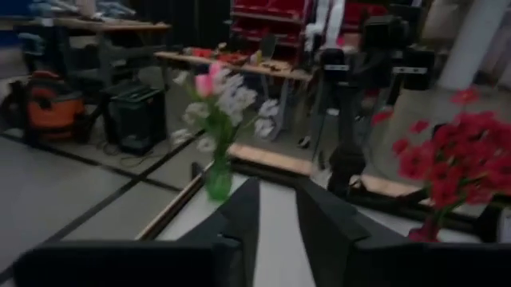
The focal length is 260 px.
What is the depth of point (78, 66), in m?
3.417
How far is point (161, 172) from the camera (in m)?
2.234
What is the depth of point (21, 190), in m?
1.852
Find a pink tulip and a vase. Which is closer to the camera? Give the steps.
Pink tulip: pixel (203, 79), depth ≈ 49.9 cm
Vase: pixel (219, 178), depth ≈ 65.4 cm
Comparison: 49.9 < 65.4
Answer: pink tulip
